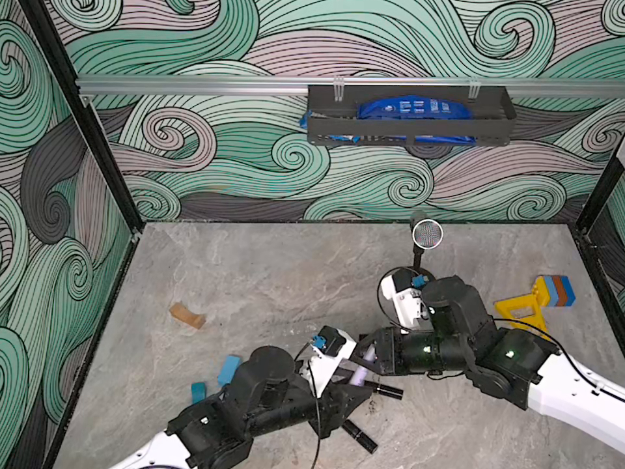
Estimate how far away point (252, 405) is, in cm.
56.3
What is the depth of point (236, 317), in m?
1.053
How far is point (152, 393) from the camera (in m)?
0.932
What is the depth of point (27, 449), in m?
0.848
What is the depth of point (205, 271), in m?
1.138
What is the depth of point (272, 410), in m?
0.587
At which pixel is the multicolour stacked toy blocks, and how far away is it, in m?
(560, 291), 1.059 m
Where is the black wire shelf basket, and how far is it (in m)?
(339, 115), 0.941 m
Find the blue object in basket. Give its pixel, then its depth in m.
(392, 108), 0.945 m
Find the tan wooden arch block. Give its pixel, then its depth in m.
(178, 310), 1.053 m
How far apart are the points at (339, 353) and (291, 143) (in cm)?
62.6
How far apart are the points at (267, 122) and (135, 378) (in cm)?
61.5
